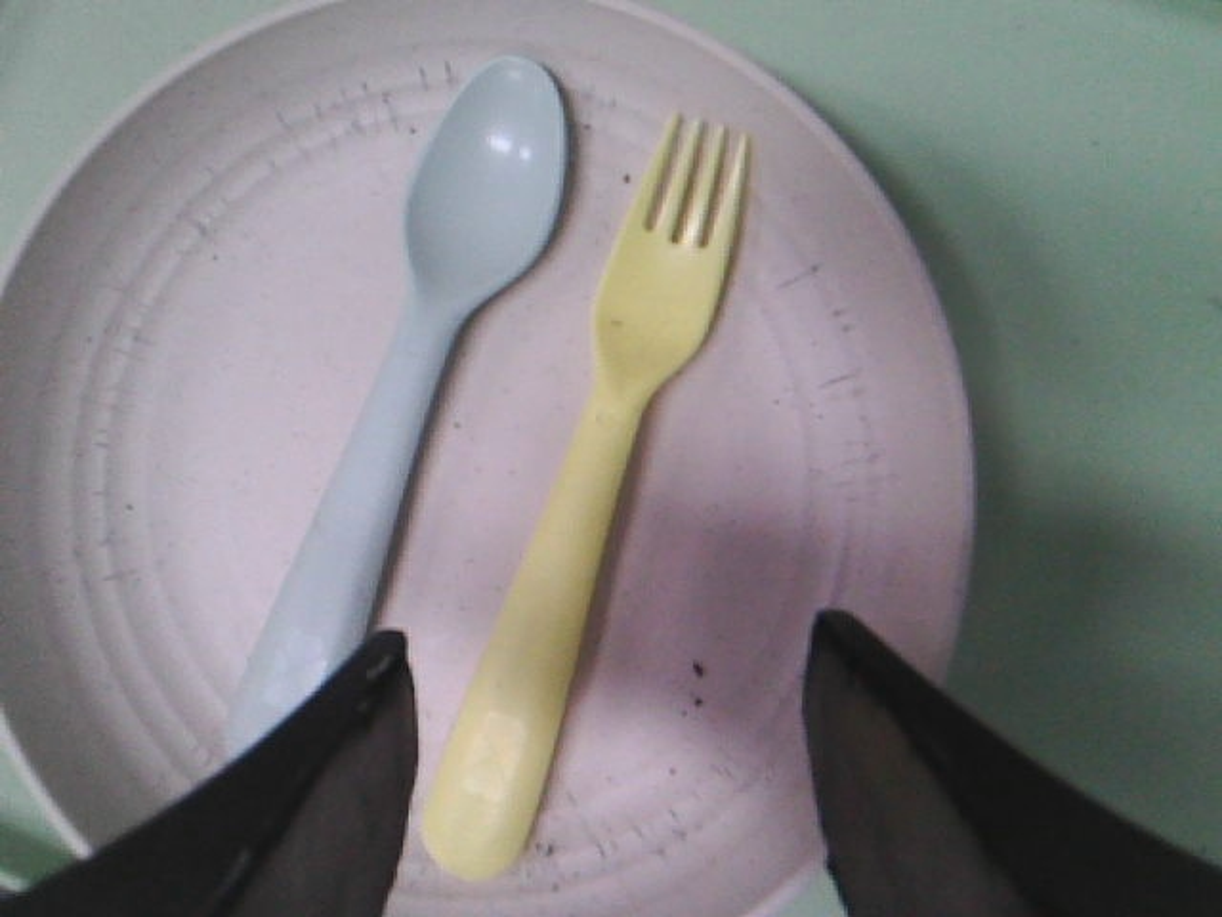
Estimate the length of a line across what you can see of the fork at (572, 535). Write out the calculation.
Actual size ≈ 16.0 cm
Endpoints: (453, 871), (718, 126)
Size in pixels = √((718 − 453)² + (871 − 126)²) = 791 px
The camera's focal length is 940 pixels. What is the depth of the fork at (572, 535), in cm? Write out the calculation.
Depth = focal length × actual size / size in pixels = 940 × 16.0 / 791 = 19.0 cm
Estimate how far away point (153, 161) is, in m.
0.199
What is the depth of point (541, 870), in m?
0.188
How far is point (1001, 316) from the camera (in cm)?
20.0
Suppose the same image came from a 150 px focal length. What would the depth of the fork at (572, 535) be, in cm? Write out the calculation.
Depth = focal length × actual size / size in pixels = 150 × 16.0 / 791 = 3.0 cm
